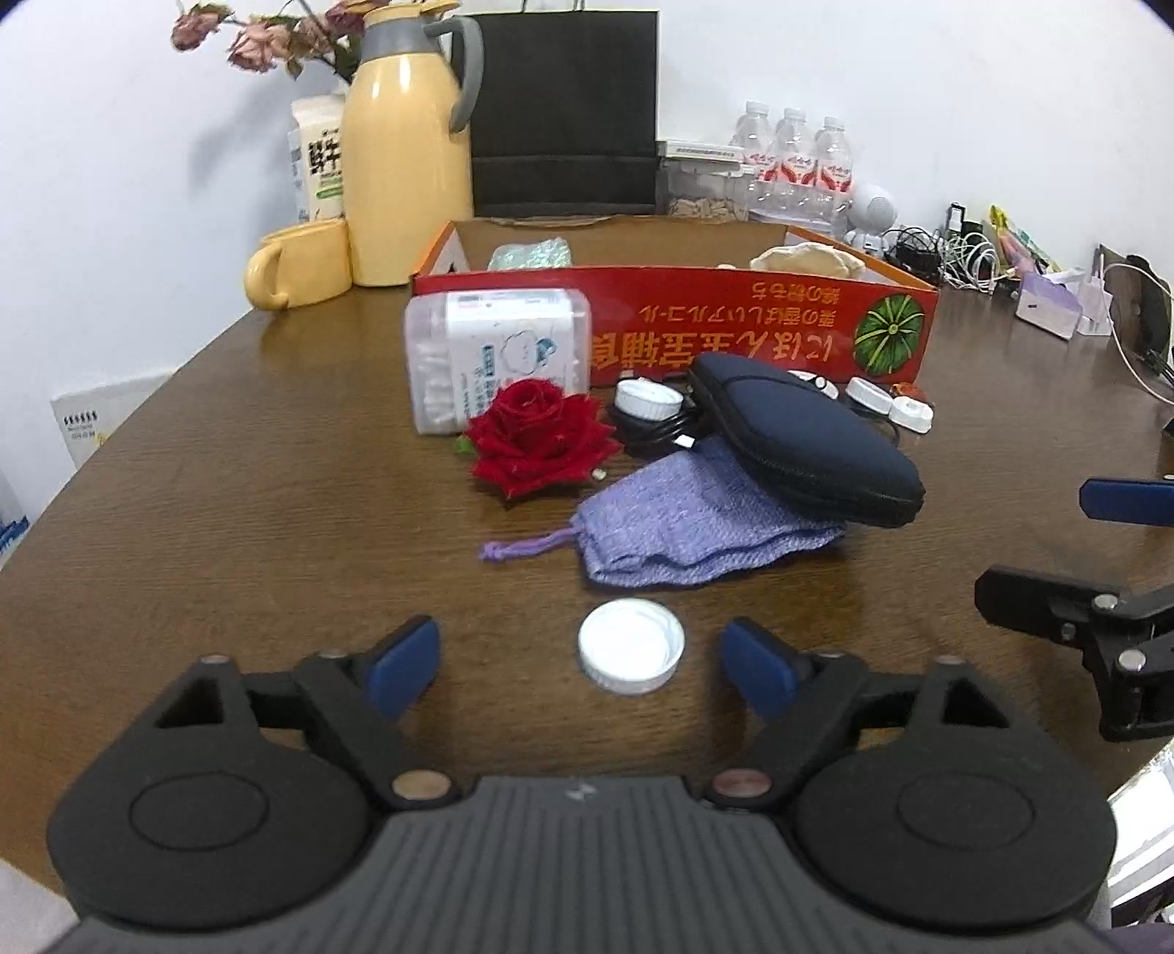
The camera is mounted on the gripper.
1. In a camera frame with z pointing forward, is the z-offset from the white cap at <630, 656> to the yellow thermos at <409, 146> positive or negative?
Positive.
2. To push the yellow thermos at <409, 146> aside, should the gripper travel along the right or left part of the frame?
Left.
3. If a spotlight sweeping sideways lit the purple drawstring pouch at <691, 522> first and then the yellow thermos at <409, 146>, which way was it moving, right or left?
Left.
